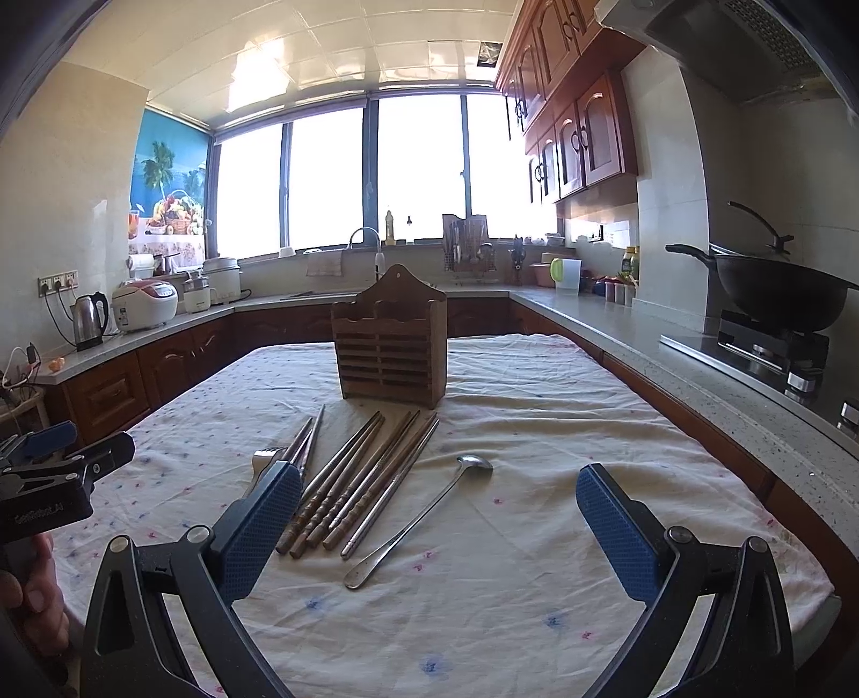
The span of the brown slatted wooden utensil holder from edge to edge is 158 mm.
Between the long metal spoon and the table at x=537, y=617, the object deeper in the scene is the long metal spoon.
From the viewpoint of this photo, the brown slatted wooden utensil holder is 424 mm away.
